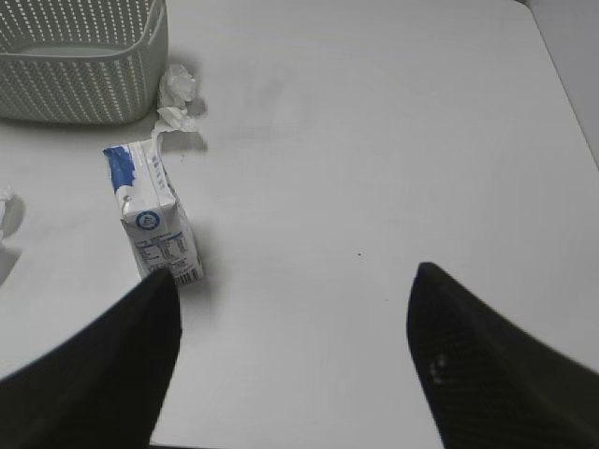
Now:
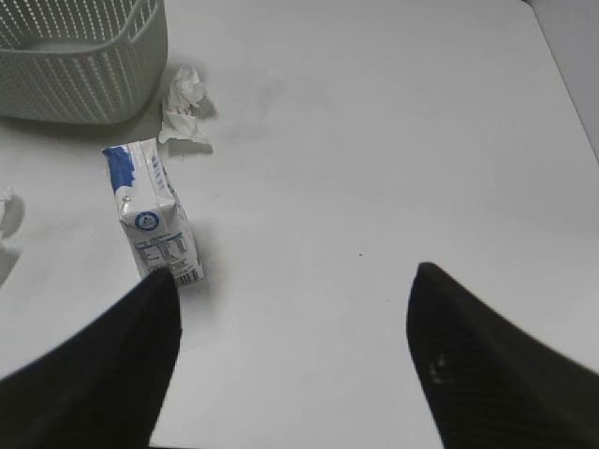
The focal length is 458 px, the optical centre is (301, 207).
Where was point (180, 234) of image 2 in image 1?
[180, 233]
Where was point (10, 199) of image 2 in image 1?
[10, 199]
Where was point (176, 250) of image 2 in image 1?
[176, 249]
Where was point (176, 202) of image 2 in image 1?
[176, 201]
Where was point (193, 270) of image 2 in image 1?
[193, 270]
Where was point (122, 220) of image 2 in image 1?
[122, 219]
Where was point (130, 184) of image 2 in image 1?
[131, 184]
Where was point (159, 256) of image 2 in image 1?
[159, 255]
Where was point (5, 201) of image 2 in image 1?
[5, 201]
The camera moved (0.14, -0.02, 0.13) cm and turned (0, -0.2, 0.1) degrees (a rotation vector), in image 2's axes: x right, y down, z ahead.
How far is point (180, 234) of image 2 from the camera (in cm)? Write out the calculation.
Same point in image 1: (180, 233)
Lens distortion: small
Without the rotation = (180, 233) rotated by (0, 0.2, -0.1) degrees = (182, 233)
Shift in x = 182 - 180 = 2 px, too small to triangulate
Depth ~ 29.7 cm
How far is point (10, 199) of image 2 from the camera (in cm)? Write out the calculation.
Same point in image 1: (10, 199)
Lens distortion: small
Without the rotation = (10, 199) rotated by (0, 0.2, -0.1) degrees = (12, 200)
Shift in x = 12 - 10 = 2 px, too small to triangulate
Depth ~ 40.1 cm
